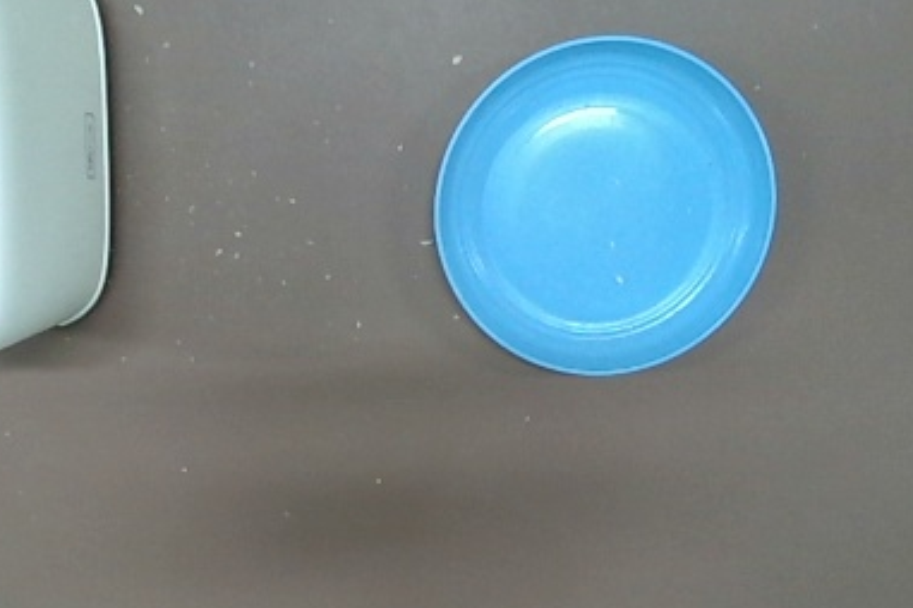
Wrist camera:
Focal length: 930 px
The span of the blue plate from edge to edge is 0.197 m.
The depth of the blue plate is 0.563 m.
